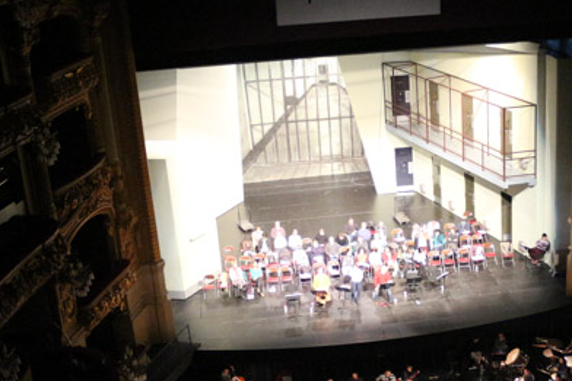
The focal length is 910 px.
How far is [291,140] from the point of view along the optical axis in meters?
33.7

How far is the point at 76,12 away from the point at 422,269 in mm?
9840

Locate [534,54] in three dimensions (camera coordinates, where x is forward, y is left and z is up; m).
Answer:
(21.71, -5.97, 3.28)

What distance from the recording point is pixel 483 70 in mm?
24093

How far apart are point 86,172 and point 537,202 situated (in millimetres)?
10980

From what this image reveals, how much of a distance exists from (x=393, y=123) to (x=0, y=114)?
15712mm

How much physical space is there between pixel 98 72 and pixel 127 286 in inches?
167

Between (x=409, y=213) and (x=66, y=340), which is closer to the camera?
(x=66, y=340)

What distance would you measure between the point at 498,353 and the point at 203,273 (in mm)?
7543

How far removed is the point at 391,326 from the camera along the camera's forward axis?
19769 millimetres

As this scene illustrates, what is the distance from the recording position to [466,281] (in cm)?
2173

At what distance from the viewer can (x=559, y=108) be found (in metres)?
21.0

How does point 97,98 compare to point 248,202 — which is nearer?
point 97,98

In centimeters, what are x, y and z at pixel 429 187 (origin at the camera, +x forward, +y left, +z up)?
(2775, -439, 10)

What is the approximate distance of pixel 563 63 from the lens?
2068cm

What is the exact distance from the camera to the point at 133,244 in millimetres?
19629

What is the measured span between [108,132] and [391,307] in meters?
7.30

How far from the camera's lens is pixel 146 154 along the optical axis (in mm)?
20631

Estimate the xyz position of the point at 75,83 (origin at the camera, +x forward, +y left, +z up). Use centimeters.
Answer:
(1717, 379, 191)

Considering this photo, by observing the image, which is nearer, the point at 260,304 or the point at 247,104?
the point at 260,304

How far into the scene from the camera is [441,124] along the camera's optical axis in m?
25.8

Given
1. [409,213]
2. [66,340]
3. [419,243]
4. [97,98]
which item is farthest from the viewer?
[409,213]

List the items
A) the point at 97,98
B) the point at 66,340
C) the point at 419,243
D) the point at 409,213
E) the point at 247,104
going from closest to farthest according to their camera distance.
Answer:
the point at 66,340, the point at 97,98, the point at 419,243, the point at 409,213, the point at 247,104
